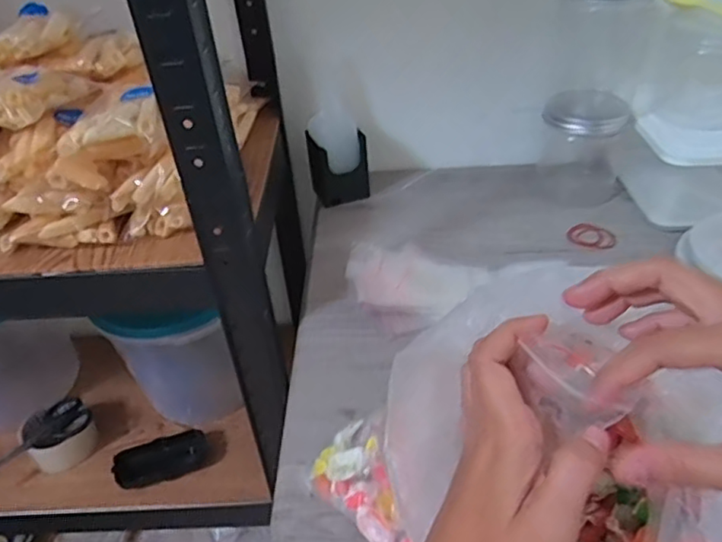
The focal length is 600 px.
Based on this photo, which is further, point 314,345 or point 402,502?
point 314,345

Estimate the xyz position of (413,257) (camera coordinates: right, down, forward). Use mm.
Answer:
(51, -13, 587)

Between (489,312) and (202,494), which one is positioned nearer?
(489,312)

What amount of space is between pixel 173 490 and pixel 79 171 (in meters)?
0.44

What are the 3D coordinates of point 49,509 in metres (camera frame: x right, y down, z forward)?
(-0.382, 0.292, 0.738)

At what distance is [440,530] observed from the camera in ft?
0.86

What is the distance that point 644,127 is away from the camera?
2.048ft

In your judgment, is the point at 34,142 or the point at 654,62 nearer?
the point at 34,142

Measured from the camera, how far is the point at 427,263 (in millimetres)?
583

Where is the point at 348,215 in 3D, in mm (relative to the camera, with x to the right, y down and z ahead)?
(-14, -64, 701)

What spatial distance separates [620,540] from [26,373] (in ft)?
2.61

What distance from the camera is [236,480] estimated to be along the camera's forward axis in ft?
2.46

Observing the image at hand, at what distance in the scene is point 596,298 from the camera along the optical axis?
0.27 metres

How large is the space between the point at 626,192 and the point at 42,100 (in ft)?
1.95

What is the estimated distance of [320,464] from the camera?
41.7 centimetres

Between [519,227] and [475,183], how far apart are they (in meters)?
0.12

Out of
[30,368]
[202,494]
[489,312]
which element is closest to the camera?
[489,312]

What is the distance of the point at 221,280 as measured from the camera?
50.9 centimetres

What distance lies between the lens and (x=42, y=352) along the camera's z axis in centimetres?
88.1

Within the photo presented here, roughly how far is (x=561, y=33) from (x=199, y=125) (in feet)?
1.59

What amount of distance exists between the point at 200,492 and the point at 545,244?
507 mm

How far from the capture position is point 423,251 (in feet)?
1.98

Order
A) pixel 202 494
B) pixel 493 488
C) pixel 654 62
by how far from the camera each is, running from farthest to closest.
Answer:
pixel 202 494, pixel 654 62, pixel 493 488
